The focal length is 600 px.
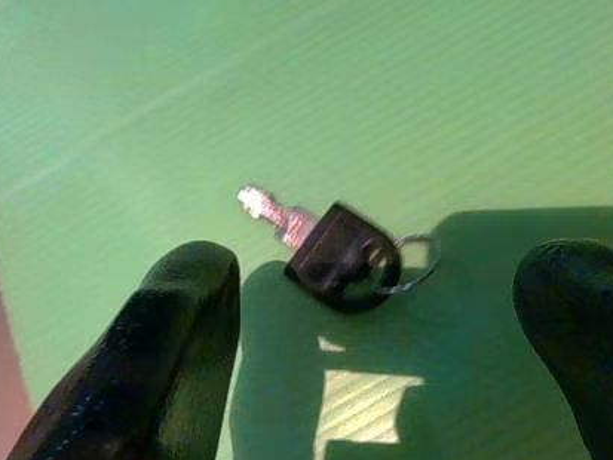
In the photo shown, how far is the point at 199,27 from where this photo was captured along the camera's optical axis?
166mm

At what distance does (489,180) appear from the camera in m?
0.128

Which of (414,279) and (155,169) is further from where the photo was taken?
(155,169)

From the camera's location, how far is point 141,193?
0.494 ft

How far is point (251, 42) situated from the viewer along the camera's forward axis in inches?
6.28

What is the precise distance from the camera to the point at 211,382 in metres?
0.087

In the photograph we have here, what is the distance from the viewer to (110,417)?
0.062 metres

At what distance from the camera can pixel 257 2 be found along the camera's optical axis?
0.164 meters

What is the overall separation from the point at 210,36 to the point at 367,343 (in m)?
0.095

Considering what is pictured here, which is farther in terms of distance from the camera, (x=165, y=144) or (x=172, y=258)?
(x=165, y=144)

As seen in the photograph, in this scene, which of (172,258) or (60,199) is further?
(60,199)

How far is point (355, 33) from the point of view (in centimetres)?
15.2

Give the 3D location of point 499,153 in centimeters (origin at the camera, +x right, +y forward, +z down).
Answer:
(4.3, 13.0, -1.7)

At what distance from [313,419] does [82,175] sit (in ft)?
0.287

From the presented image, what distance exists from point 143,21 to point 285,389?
0.368 ft

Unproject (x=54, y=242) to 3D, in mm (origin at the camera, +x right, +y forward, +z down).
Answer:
(-62, 153, 3)
